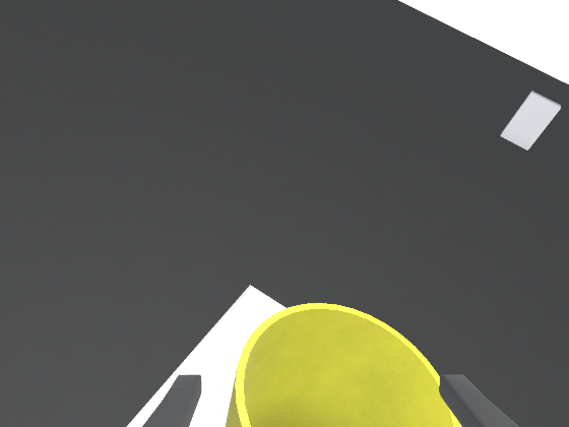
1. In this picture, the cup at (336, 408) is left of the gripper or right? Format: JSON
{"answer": "right"}
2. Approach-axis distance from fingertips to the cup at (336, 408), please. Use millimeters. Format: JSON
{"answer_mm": 99}
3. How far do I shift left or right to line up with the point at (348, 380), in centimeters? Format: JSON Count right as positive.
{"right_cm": 2.1}
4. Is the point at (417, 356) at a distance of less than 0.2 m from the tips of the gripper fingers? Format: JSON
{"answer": true}
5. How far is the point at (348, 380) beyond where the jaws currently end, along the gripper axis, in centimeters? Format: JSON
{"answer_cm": 9.2}
